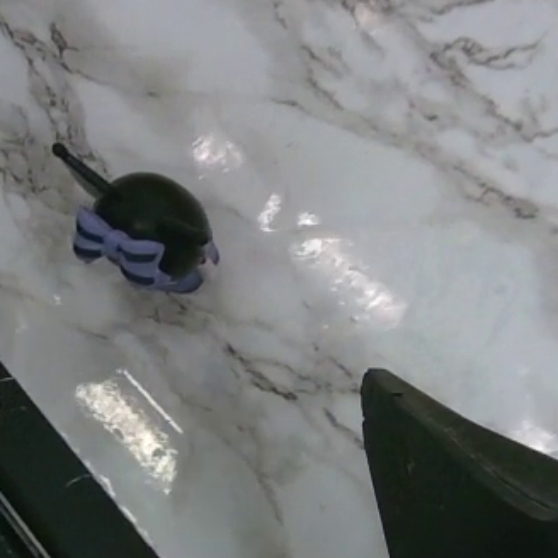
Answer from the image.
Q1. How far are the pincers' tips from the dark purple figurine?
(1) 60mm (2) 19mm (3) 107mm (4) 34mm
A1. 1

